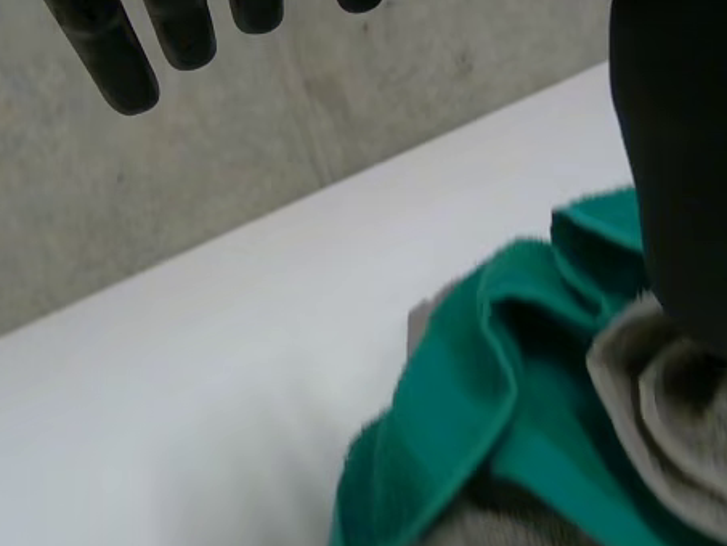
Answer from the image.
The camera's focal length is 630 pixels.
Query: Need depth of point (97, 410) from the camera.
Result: approximately 19.5in
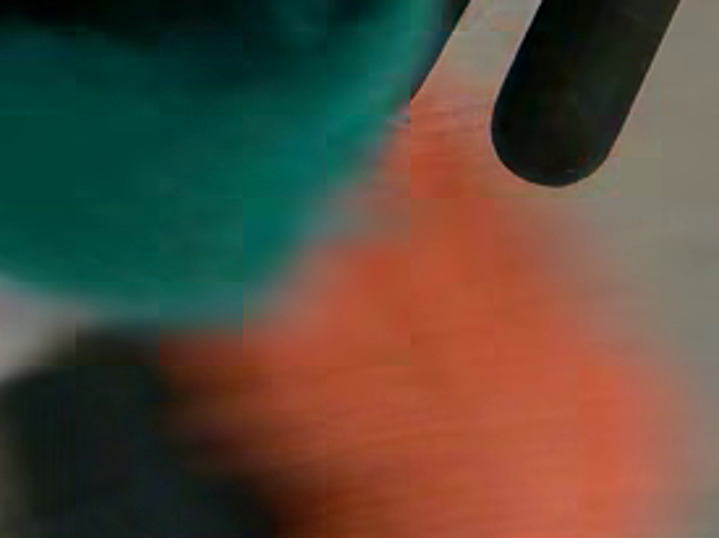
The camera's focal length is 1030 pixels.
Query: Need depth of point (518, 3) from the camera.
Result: approximately 25.2in
